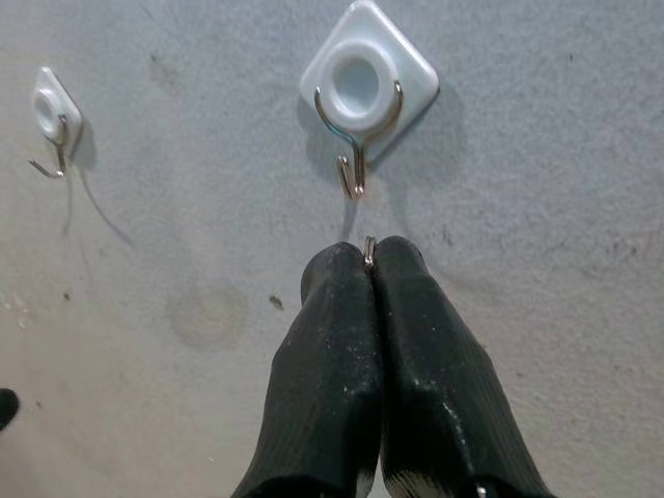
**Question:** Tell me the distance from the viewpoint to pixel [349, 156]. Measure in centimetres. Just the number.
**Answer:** 16

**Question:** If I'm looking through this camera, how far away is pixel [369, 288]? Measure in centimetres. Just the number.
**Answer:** 8

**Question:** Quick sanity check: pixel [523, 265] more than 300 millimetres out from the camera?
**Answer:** Nope.

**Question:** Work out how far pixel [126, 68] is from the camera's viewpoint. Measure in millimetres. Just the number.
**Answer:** 219

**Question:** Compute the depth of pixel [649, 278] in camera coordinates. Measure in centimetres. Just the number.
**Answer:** 12

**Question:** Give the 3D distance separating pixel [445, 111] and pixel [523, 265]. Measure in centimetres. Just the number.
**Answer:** 6

